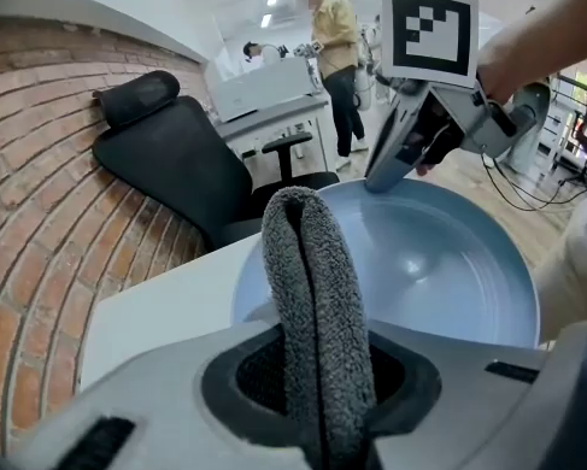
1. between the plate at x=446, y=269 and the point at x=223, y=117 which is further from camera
the point at x=223, y=117
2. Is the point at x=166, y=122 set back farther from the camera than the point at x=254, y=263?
yes
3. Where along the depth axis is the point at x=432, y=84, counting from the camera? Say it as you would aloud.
seven centimetres
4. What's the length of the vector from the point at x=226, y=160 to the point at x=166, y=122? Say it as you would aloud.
twenty-nine centimetres
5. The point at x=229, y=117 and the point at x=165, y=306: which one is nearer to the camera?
the point at x=165, y=306
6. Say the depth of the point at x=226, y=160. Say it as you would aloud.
seventy-five centimetres
